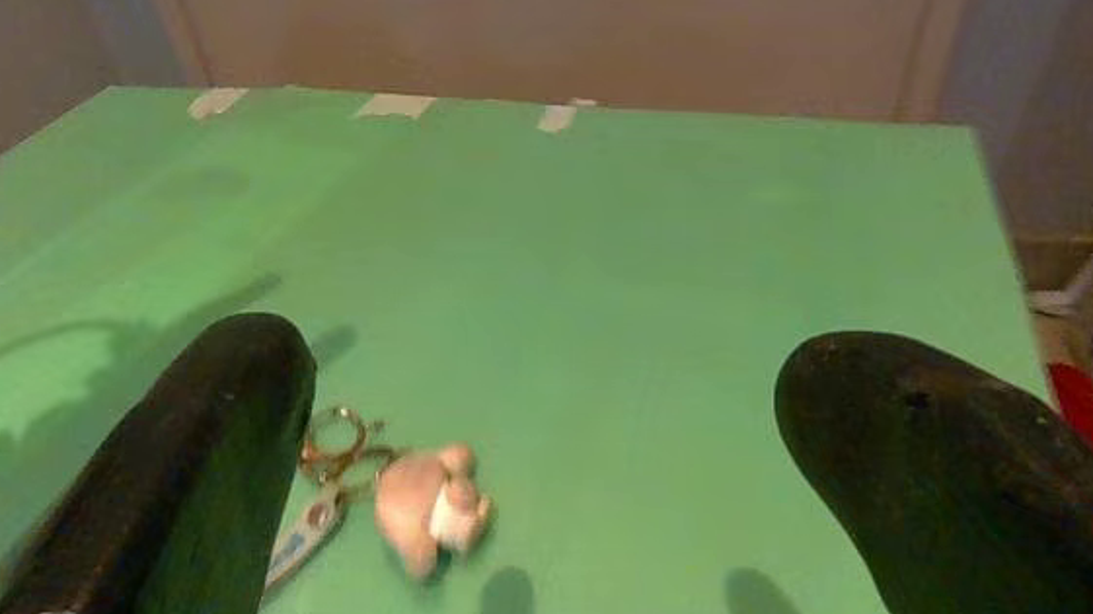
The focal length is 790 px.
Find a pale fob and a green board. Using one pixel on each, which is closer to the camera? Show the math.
Pale fob: at (431, 505), depth: about 25.7 cm
Green board: at (579, 301), depth: about 35.2 cm
Comparison: 25.7 < 35.2
Answer: pale fob
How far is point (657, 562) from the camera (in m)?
0.25
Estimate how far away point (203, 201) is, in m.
0.45
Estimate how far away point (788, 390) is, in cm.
10.1
